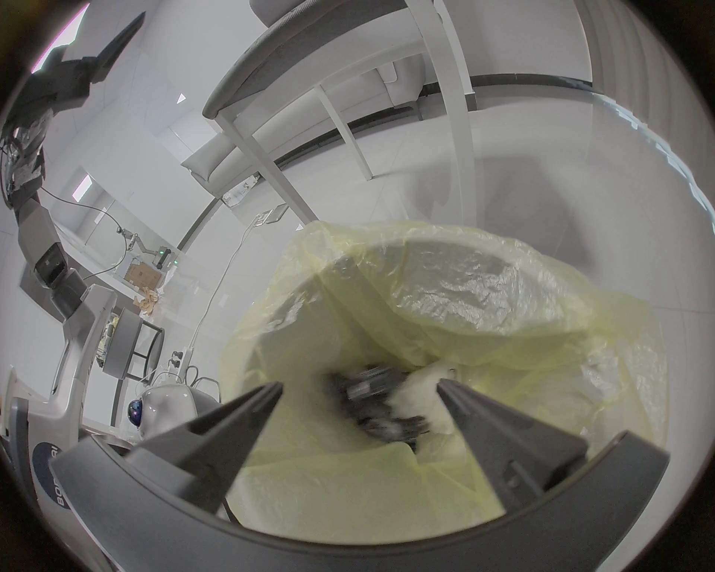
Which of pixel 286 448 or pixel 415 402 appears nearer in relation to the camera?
pixel 286 448

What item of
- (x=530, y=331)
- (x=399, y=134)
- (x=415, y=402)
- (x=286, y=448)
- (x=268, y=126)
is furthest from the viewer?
(x=268, y=126)

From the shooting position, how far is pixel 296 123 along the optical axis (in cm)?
99.8

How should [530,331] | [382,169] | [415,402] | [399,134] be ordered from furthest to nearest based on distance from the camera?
1. [399,134]
2. [382,169]
3. [415,402]
4. [530,331]

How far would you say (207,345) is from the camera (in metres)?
0.64

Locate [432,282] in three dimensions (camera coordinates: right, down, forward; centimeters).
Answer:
(5.0, -0.3, 12.2)

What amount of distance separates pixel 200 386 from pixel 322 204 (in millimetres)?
843

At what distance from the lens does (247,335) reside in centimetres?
14.3

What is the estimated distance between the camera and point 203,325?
2.415 feet

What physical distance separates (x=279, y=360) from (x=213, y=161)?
8.617 ft

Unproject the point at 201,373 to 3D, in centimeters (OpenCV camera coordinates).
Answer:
(-58.8, 33.0, 57.1)

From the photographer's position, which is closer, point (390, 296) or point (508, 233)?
point (390, 296)

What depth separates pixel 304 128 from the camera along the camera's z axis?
1023 mm

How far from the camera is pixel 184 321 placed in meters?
0.89

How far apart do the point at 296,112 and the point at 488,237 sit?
55.76 inches

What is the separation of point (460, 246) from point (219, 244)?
1.60 metres

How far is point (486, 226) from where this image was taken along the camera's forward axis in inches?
14.18

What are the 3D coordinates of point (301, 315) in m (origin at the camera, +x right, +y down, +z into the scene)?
(-0.045, 0.024, 0.152)

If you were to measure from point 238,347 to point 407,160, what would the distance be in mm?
785

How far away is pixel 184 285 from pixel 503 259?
1.86 meters

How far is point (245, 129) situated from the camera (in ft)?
0.80

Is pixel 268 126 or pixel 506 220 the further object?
pixel 268 126

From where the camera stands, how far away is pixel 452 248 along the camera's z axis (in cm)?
10.7
